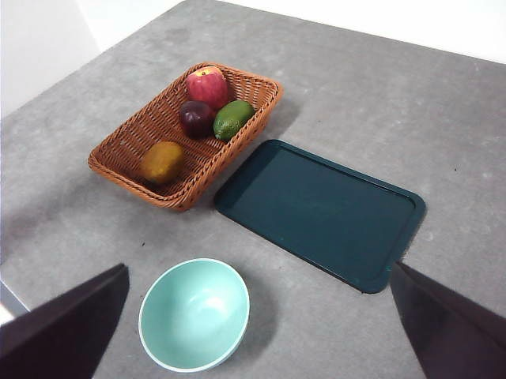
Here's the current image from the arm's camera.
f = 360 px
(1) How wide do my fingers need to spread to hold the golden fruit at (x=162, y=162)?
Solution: The width of the golden fruit at (x=162, y=162) is 5.8 centimeters.
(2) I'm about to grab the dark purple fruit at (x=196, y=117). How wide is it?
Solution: For the dark purple fruit at (x=196, y=117), the width is 5.2 centimeters.
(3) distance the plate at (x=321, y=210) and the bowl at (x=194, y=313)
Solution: The distance of the plate at (x=321, y=210) from the bowl at (x=194, y=313) is about 21.4 centimeters.
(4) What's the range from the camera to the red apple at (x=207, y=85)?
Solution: From the viewpoint of this photo, the red apple at (x=207, y=85) is 59.5 centimeters away.
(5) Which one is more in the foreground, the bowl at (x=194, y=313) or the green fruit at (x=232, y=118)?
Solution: In the depth comparison of the bowl at (x=194, y=313) and the green fruit at (x=232, y=118), the closer one is the bowl.
